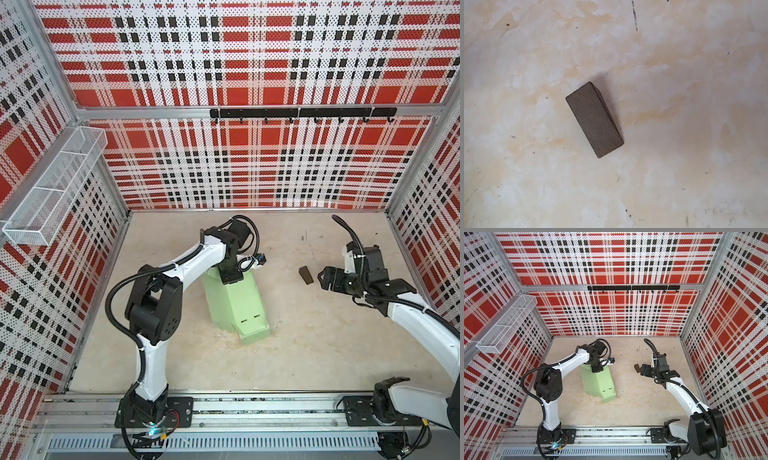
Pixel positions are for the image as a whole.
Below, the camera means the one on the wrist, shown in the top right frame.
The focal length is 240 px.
Width across the small dark brown block at (594, 119), please. I need it in millimeters.
About 31 millimetres, judging by the image.

Range to the small dark brown block at (594, 119) (millimeters)?
Estimated at 232 millimetres.

